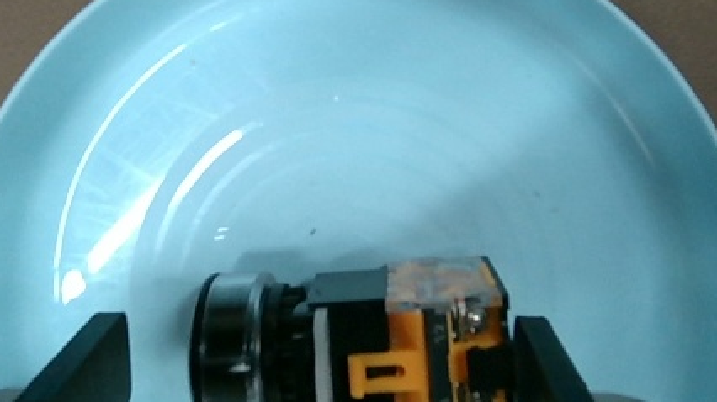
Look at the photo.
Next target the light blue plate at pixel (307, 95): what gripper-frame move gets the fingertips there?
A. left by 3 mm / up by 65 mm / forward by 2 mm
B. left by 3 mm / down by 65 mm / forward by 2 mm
A.
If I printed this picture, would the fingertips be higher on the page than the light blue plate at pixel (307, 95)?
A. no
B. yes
A.
